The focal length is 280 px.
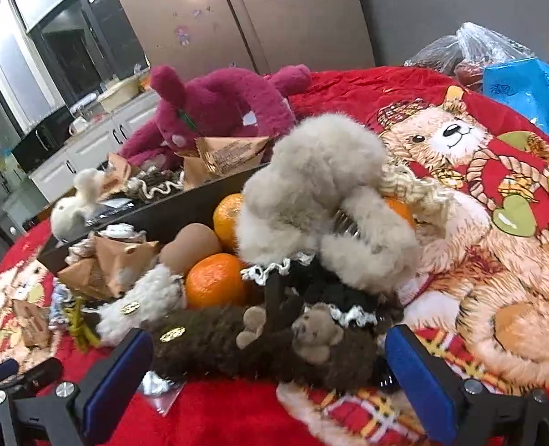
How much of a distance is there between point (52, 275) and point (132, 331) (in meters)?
0.291

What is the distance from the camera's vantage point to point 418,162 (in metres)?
0.202

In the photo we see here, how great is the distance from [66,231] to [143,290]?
0.190 meters

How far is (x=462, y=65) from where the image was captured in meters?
0.304

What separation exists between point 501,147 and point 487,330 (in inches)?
6.22

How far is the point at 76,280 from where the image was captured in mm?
171

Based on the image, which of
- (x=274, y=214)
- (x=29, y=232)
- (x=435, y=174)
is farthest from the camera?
(x=29, y=232)

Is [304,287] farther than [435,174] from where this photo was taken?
No

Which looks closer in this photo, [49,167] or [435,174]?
[435,174]

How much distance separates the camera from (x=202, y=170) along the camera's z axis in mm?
224

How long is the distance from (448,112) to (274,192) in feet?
0.751

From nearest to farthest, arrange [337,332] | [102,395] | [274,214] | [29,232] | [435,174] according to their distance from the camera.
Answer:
[102,395], [337,332], [274,214], [435,174], [29,232]

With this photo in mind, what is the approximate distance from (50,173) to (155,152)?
1.884m

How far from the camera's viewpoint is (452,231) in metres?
0.148

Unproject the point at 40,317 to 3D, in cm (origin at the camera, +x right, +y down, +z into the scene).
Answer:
(-22.8, 8.5, 18.9)

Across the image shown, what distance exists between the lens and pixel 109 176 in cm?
25.4

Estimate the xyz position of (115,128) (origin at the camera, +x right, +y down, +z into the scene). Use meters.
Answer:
(-0.959, -0.593, 1.436)

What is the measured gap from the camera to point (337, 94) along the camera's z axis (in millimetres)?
349

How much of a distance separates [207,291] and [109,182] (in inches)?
7.71

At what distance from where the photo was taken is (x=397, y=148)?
223 mm

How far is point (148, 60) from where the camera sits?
0.923 meters

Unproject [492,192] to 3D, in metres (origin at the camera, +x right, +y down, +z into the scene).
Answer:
(0.156, -0.026, 0.154)

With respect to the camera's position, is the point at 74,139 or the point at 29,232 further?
the point at 74,139
